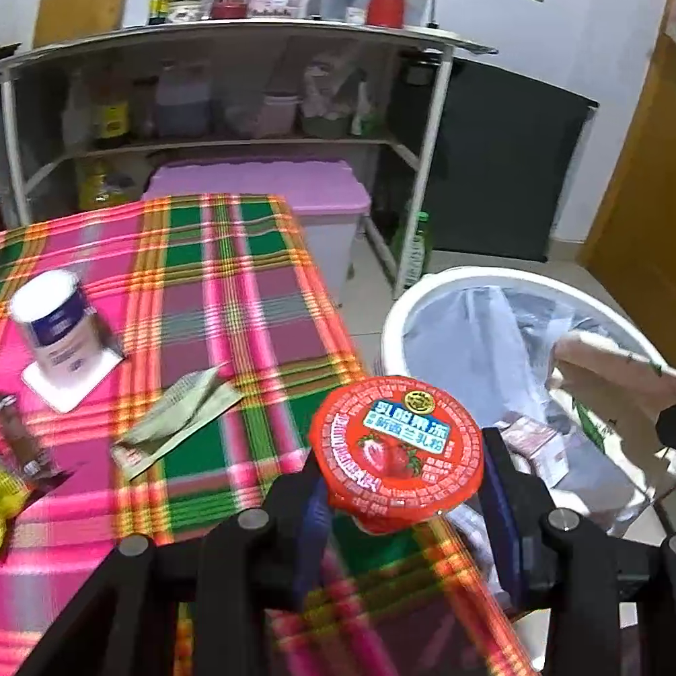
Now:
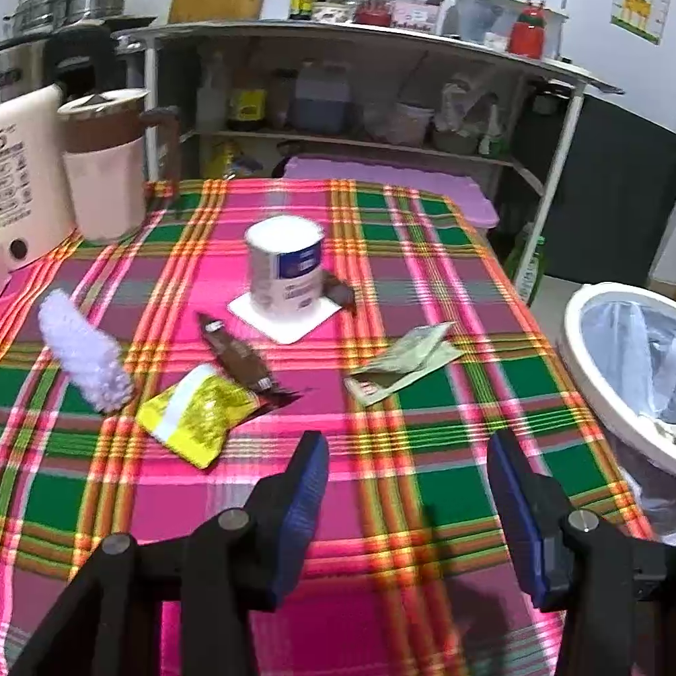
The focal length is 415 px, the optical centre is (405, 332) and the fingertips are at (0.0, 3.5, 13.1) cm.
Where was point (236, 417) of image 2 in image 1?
[16, 505]
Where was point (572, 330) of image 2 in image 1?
[391, 341]
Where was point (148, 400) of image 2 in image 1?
out of view
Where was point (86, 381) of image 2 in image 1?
out of view
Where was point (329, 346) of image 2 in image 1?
[104, 409]
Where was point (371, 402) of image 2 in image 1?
[135, 474]
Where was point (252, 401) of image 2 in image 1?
[20, 489]
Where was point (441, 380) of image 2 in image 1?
[213, 435]
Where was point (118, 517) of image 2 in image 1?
out of view
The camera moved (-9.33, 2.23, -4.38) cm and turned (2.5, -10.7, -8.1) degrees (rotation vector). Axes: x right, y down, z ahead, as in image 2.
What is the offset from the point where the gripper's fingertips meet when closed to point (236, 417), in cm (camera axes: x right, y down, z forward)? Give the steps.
Same point in image 1: (16, 505)
Lens distortion: too large to triangulate
Depth by eye ≈ 19.6 cm
Right of the camera ≈ -8.6 cm
Down from the camera ≈ 4.3 cm
From the fingertips = (right, down, depth) − fingertips = (-8.6, 4.3, 19.6) − (0.0, 3.5, 13.1) = (-8.6, 0.8, 6.5) cm
Between the fingers? no
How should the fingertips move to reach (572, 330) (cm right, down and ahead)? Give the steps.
Same point in image 1: (391, 341)
Lens distortion: too large to triangulate
Depth by eye ≈ 31.2 cm
Right of the camera ≈ 13.3 cm
Down from the camera ≈ -0.2 cm
From the fingertips = (right, down, depth) − fingertips = (13.3, -0.2, 31.2) − (0.0, 3.5, 13.1) = (13.3, -3.7, 18.1) cm
Between the fingers? no
